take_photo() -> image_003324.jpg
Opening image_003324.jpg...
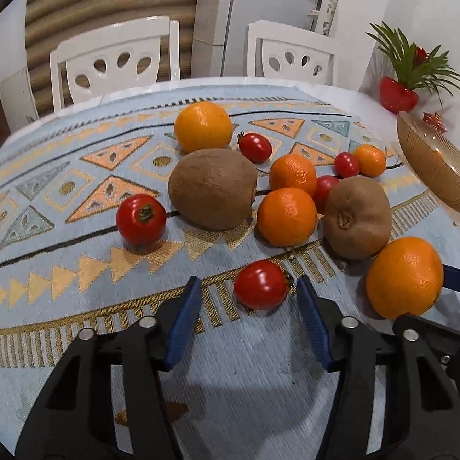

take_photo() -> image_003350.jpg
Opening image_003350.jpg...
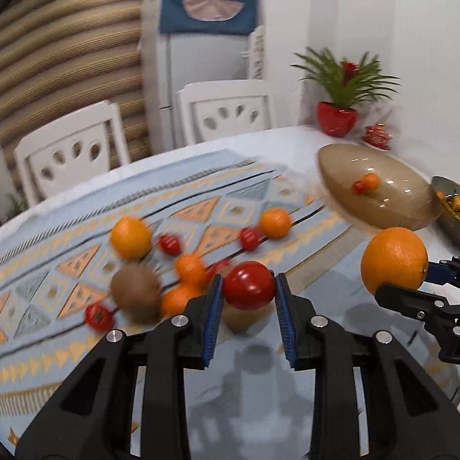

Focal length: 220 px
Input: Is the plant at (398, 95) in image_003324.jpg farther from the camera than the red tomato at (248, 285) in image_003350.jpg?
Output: Yes
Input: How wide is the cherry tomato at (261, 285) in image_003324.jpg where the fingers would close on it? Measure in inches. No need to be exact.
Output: 1 in
